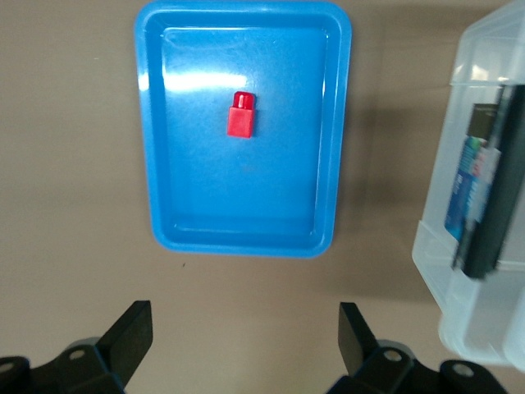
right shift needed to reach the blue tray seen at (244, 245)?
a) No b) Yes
a

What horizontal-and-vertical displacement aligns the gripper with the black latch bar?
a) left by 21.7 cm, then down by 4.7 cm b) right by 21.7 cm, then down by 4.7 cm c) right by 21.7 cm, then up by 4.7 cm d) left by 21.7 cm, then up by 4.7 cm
c

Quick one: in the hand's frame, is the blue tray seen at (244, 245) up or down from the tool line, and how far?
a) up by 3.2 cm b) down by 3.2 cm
b

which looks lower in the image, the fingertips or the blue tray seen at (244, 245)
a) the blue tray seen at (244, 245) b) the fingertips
b

